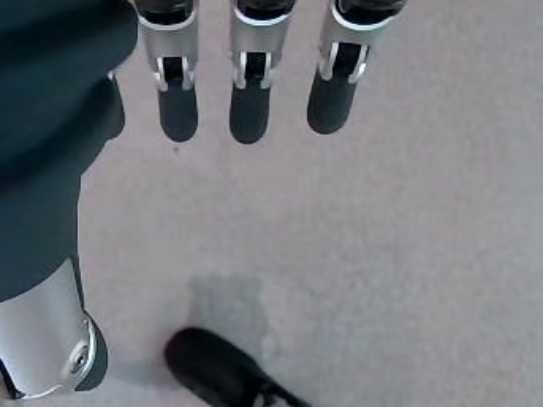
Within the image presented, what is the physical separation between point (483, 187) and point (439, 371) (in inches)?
9.13

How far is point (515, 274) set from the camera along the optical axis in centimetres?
64.0

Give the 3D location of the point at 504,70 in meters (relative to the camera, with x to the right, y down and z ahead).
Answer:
(0.295, -0.169, 0.714)

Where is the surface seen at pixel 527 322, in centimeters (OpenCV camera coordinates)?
(29.4, 14.0, 62.6)

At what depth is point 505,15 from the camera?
29.00 inches

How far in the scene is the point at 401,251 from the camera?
0.63m

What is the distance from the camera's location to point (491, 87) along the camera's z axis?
2.314 ft

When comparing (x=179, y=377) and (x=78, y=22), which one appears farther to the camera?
(x=179, y=377)

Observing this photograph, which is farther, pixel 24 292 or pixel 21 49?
pixel 24 292

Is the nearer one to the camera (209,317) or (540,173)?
(209,317)

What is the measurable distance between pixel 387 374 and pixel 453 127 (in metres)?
0.32

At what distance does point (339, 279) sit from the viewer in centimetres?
61.2

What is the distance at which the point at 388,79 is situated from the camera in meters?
0.69

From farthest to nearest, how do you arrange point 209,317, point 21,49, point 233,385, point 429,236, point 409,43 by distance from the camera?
point 409,43 → point 429,236 → point 209,317 → point 233,385 → point 21,49

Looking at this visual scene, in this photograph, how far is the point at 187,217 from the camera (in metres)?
0.61

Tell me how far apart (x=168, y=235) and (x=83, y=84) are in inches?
21.01

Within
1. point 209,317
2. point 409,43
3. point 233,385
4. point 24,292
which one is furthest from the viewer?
point 409,43

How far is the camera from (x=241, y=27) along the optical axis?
167mm

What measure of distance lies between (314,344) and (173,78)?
0.47 metres

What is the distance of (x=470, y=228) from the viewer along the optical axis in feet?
2.13

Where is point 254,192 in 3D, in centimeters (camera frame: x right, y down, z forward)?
(-2.2, -1.3, 62.8)

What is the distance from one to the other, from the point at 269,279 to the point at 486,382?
269 mm
